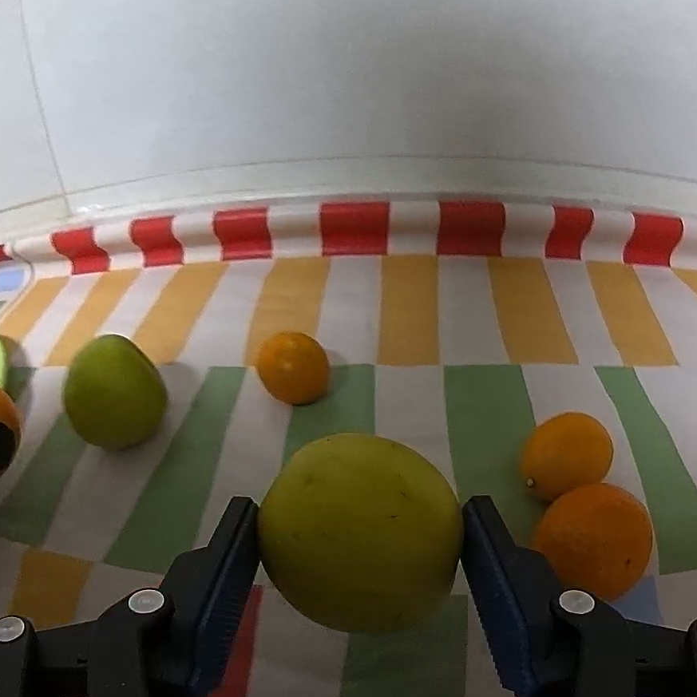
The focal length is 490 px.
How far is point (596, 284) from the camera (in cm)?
28.7
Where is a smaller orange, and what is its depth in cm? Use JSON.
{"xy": [566, 455], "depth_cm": 16.2}
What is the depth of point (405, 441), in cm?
20.3
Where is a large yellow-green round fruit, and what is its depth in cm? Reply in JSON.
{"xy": [361, 532], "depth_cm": 9.8}
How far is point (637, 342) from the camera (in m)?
0.243
